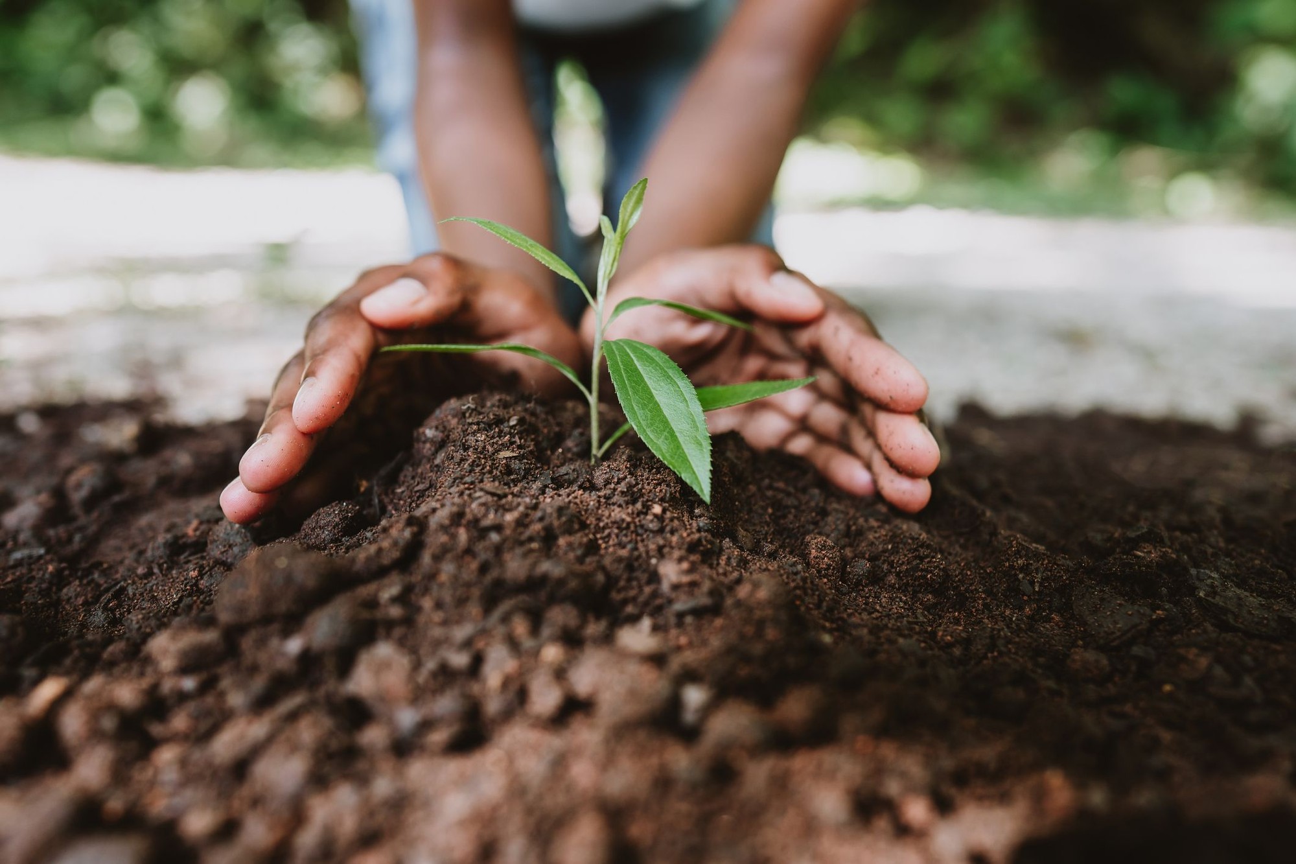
What's your best estimate of how long the green leaf @ (494, 348) is? Report lengths in cm. Roughly is fine. Number only.
7
What's the depth of the young plant sprout in this frame? Report lengths in cm. Roughly is fine. Number only.
34
how far between the young plant sprout @ (635, 362) and the green leaf @ (494, 348)
Report lengths in cm. Roughly is fine. Number only.
5
Can you estimate how long the young plant sprout is? Report lengths in cm. Roughly is fine. Number only.
11
